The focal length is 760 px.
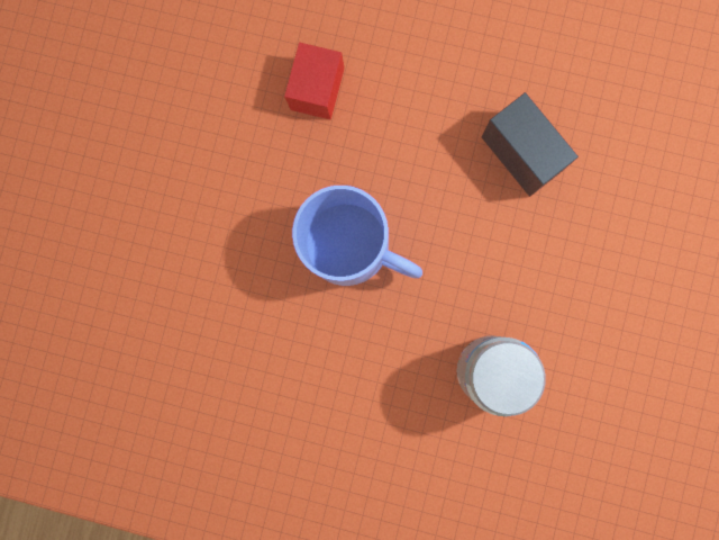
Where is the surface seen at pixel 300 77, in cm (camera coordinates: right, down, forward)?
(-5.3, -17.3, 68.6)

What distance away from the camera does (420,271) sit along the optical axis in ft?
2.146

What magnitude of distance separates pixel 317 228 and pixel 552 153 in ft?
0.730

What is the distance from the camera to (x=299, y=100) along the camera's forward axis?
68.6 centimetres

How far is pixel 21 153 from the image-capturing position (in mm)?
738

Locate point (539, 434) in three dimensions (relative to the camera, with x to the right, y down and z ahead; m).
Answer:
(0.165, 0.151, 0.700)

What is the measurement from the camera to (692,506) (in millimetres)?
690

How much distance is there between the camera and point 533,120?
25.77 inches

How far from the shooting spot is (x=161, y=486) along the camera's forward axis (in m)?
0.710

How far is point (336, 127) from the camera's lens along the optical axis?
72.7cm

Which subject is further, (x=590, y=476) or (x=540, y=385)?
(x=590, y=476)

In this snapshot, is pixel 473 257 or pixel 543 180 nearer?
pixel 543 180

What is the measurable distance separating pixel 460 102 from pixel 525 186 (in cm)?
10.2

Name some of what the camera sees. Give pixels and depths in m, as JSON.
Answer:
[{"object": "jar", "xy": [501, 375], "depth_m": 0.602}, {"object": "block", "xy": [315, 80], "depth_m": 0.686}, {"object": "box", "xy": [528, 144], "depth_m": 0.653}, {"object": "mug", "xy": [346, 237], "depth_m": 0.715}]

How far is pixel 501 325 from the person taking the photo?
708 millimetres

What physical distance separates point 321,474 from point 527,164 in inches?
13.17

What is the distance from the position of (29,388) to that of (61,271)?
11.4cm

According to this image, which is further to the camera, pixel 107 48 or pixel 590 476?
pixel 107 48
